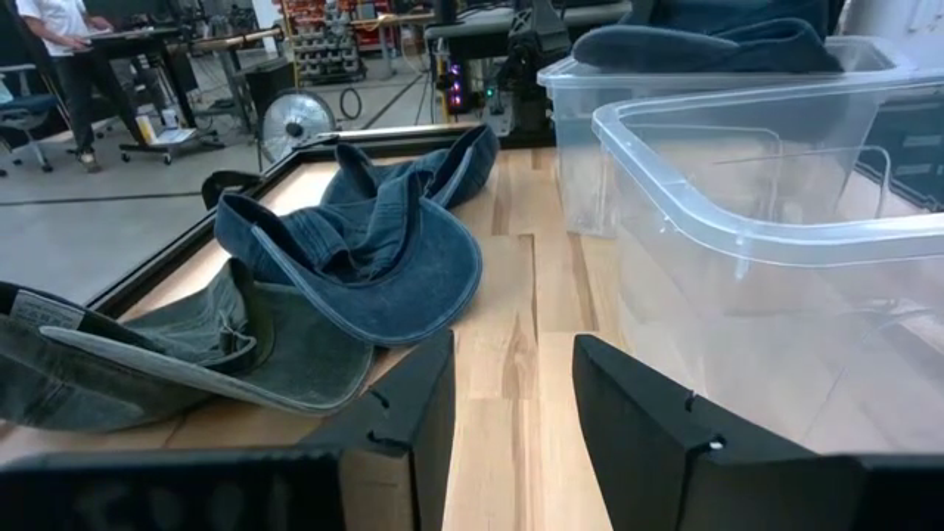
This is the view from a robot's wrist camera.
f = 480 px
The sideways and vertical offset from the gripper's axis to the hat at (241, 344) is 11.1 centimeters left and 4.4 centimeters down.
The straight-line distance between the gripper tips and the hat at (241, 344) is 14.5 centimeters.
